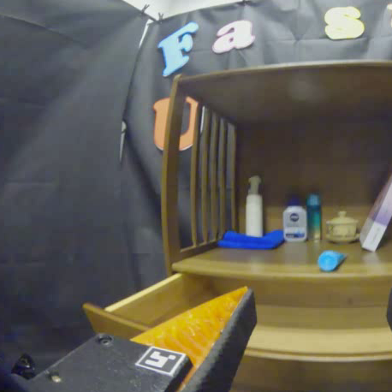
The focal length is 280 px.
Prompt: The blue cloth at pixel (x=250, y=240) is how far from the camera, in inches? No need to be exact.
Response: 25 inches

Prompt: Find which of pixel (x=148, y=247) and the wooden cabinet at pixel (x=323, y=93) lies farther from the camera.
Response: pixel (x=148, y=247)

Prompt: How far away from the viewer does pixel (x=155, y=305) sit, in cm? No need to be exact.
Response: 39 centimetres

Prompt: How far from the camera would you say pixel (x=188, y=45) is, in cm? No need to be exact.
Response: 134 centimetres

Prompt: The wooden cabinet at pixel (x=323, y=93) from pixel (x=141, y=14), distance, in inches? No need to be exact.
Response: 56 inches

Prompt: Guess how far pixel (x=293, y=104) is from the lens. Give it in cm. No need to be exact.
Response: 57 centimetres

